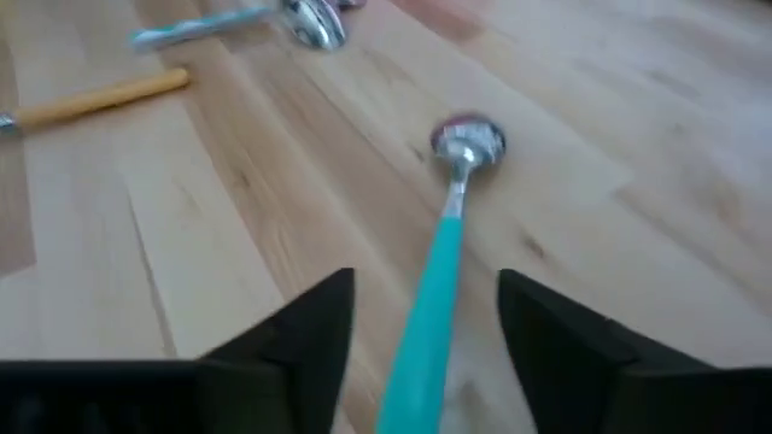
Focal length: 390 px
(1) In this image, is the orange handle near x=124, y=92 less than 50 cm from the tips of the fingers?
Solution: yes
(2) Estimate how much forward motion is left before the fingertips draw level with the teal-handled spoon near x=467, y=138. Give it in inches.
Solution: 4.3
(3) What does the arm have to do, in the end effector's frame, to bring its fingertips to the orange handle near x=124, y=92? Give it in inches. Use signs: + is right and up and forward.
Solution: [-6.9, 1.8, 6.0]
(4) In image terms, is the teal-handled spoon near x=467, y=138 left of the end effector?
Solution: no
